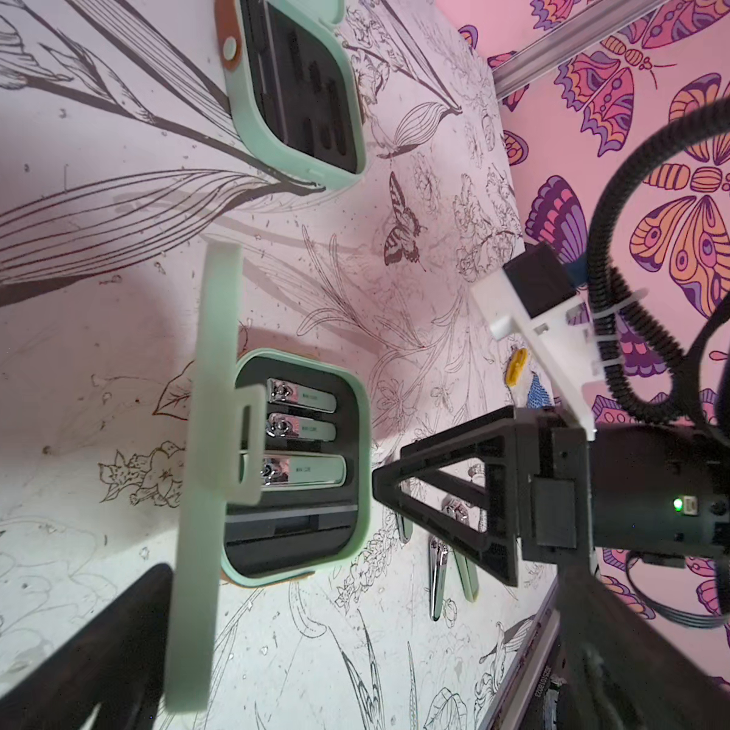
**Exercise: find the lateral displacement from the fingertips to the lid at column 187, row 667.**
Left: 3.1 cm.

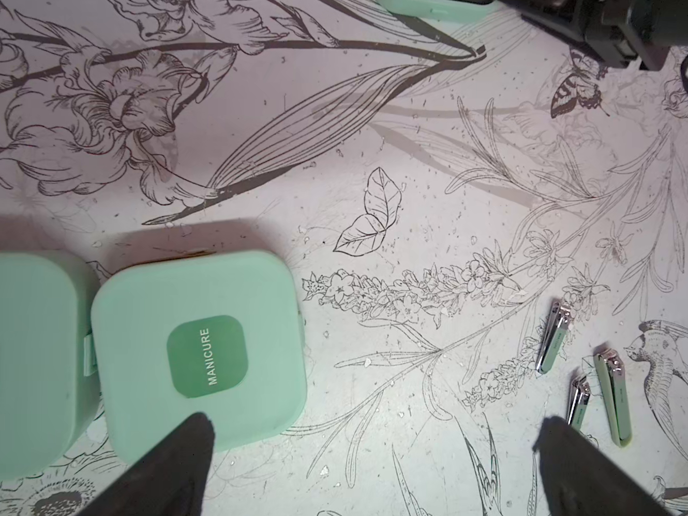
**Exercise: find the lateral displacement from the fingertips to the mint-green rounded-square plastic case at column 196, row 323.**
Left: 10.3 cm.

